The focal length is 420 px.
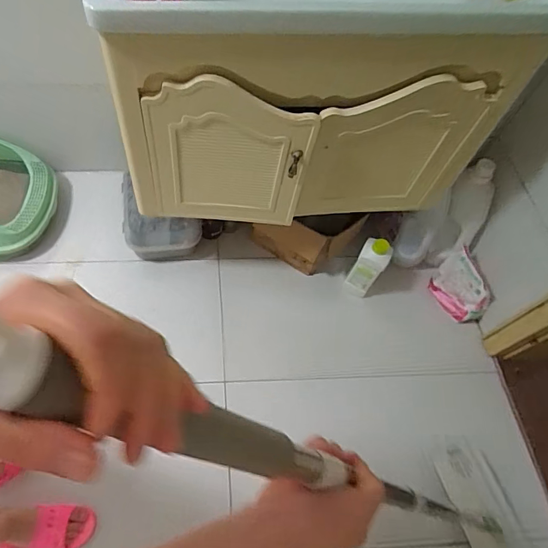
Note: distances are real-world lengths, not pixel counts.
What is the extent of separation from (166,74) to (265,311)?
2.833 ft

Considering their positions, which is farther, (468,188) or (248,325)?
(248,325)

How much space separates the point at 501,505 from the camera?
1.12m

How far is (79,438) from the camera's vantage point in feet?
0.52

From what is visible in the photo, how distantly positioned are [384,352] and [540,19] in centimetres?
89.9

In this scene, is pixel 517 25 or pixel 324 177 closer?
pixel 517 25

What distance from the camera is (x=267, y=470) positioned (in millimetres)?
294

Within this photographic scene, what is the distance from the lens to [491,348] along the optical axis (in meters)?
1.31

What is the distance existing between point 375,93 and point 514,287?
83.2 centimetres

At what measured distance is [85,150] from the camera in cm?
140.8

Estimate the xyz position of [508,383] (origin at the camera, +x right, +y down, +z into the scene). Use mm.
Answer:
(676, 317, 1369)

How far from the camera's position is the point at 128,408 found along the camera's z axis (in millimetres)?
174

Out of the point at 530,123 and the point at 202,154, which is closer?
the point at 202,154

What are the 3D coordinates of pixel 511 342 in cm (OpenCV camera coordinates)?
(63.4, 18.1, 126.0)

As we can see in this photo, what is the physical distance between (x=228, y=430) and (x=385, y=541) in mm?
1059

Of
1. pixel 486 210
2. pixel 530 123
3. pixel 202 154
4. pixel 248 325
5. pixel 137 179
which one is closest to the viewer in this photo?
pixel 202 154

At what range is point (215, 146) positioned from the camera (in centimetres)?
84.6

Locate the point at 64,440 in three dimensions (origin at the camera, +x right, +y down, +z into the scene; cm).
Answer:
(-8.0, 6.3, 15.6)

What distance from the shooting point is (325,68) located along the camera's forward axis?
727 millimetres

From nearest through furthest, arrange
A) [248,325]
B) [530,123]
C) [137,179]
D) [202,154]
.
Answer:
[202,154] < [137,179] < [530,123] < [248,325]

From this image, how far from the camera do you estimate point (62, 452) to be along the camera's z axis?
15.5 centimetres

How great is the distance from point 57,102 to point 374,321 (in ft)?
3.94

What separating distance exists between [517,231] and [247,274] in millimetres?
793
